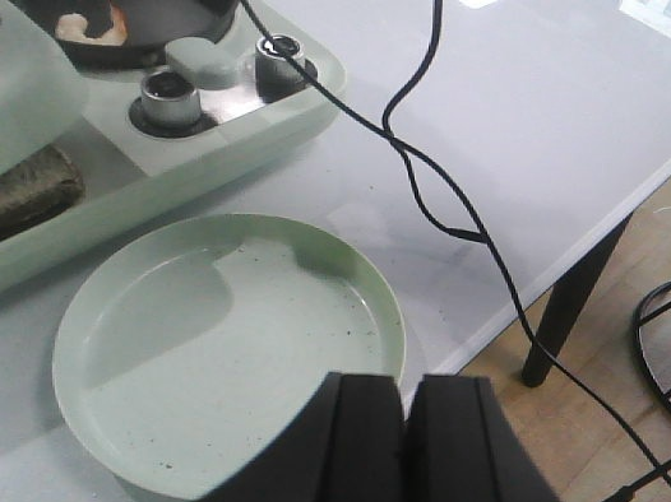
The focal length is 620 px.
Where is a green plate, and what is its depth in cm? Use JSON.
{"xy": [206, 331], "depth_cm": 36.5}
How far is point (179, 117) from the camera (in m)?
0.382
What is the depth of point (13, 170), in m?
0.312
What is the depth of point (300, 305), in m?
0.388
